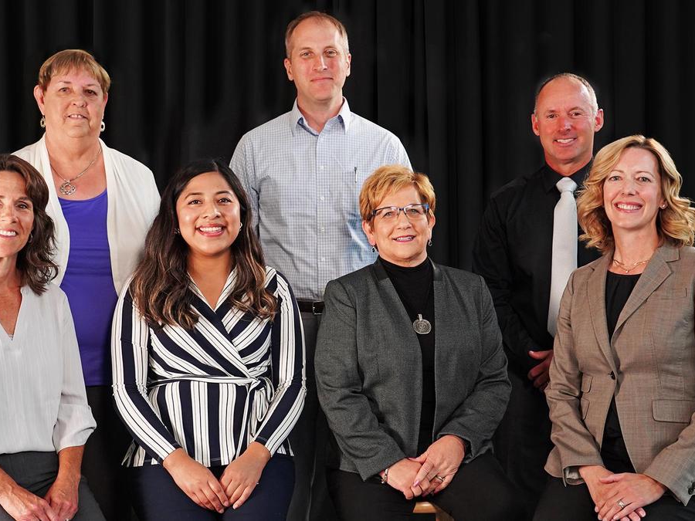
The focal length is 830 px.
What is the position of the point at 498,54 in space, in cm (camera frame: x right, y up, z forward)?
(68, 93, 377)

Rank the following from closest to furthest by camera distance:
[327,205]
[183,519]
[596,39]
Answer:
[183,519] → [327,205] → [596,39]

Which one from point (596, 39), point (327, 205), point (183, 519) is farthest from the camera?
point (596, 39)

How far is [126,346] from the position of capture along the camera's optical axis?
2509mm

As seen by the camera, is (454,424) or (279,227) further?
(279,227)

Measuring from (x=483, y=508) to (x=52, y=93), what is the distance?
1958 mm

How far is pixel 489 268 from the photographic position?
318cm

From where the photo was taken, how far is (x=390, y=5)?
369 cm

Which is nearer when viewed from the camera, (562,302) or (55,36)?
(562,302)

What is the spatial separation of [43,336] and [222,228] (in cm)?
63

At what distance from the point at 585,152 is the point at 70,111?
1.88m

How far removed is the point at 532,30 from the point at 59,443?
8.72ft

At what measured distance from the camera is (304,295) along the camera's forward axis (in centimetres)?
317

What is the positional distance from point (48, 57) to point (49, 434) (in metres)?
1.91

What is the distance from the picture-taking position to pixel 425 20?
12.2 feet

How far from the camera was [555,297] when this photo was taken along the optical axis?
118 inches

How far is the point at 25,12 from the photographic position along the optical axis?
3.51 meters

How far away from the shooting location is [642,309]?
243 centimetres

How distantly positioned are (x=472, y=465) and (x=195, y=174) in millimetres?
1267

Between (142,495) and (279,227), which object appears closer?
(142,495)

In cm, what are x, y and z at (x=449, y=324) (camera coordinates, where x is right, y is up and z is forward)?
(32, -20, 263)

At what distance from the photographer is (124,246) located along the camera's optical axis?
9.12ft

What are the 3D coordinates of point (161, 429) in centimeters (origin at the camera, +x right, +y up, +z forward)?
(-54, -49, 241)
